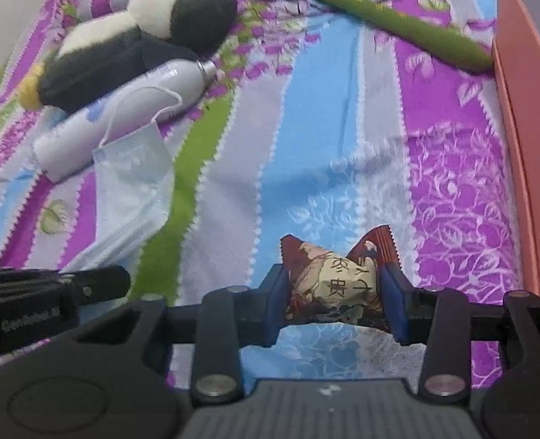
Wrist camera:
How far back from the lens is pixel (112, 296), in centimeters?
20.5
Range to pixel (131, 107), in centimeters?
40.2
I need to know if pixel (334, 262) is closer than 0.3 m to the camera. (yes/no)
yes
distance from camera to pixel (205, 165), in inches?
13.7
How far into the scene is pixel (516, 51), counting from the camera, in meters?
0.220
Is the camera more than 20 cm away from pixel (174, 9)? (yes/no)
yes
